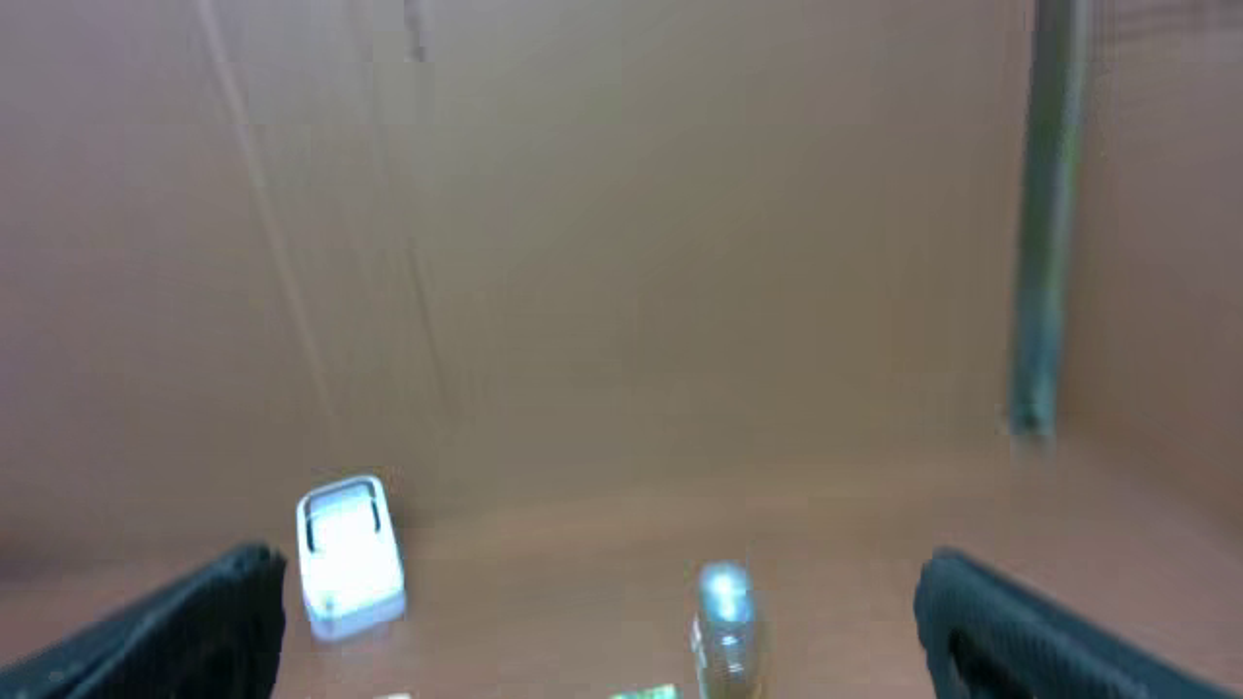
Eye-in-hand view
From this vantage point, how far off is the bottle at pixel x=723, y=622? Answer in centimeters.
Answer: 35.1
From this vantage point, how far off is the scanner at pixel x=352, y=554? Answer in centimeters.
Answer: 63.4
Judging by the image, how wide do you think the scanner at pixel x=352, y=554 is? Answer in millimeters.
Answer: 96
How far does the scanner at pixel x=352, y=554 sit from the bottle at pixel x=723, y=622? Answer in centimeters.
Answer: 43.6
